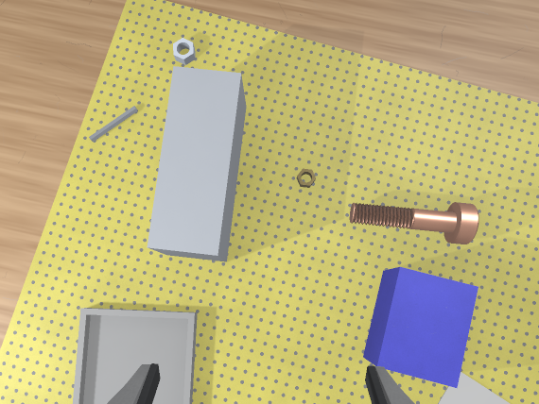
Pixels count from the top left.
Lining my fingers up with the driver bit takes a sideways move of 12.0 cm to the left.
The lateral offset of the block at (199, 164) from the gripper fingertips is 4.4 cm to the left.
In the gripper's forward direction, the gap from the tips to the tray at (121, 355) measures 13.8 cm.
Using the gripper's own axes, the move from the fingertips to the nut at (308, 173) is 3.4 cm to the right, 0.8 cm up and 21.0 cm forward.
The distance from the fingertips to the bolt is 21.6 cm.
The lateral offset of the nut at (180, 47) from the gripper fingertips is 6.9 cm to the left.
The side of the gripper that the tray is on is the left.
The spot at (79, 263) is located 23.7 cm from the end effector's fingertips.
